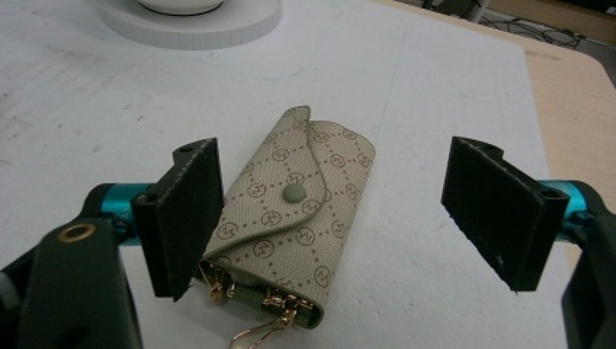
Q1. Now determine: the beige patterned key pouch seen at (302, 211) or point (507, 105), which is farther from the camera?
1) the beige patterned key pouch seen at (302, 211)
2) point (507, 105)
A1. 2) point (507, 105)

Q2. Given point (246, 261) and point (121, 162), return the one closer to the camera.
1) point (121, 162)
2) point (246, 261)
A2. 2) point (246, 261)

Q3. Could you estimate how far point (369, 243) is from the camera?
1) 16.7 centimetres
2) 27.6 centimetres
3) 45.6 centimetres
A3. 1) 16.7 centimetres

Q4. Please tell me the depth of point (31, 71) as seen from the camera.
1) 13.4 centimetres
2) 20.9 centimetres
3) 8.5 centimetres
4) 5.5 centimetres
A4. 2) 20.9 centimetres

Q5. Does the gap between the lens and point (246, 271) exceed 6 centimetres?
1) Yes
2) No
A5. 1) Yes

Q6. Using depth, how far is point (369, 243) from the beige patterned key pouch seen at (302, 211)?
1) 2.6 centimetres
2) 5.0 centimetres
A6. 2) 5.0 centimetres

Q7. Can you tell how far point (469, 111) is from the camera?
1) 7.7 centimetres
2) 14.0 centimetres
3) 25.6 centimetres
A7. 3) 25.6 centimetres

